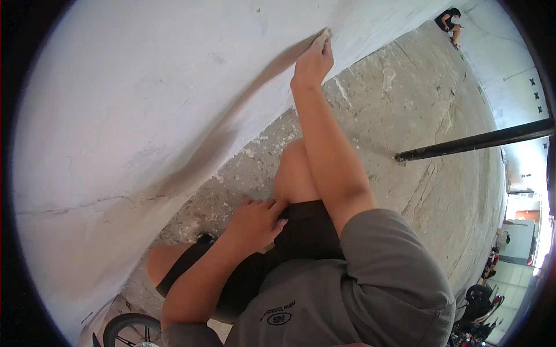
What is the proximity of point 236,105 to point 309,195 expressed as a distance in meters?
0.231

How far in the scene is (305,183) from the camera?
351 mm

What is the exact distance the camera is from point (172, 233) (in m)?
0.623

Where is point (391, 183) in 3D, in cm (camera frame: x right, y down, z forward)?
(58.0, 4.4, 87.4)

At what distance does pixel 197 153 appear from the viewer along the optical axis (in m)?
0.359

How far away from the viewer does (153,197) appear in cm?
31.7

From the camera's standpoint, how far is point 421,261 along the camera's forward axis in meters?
0.137

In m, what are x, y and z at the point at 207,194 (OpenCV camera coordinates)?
(-0.323, 0.077, 0.672)

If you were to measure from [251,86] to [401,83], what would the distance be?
120.0 centimetres

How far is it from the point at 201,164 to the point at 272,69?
313 millimetres

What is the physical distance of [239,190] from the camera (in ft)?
2.312

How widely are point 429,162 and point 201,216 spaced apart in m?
1.433

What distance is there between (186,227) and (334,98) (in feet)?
2.992

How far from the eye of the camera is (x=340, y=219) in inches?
11.53

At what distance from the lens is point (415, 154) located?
2.348ft

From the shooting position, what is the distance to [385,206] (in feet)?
2.817

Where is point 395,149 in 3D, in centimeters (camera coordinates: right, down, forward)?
(62.3, -14.9, 88.3)
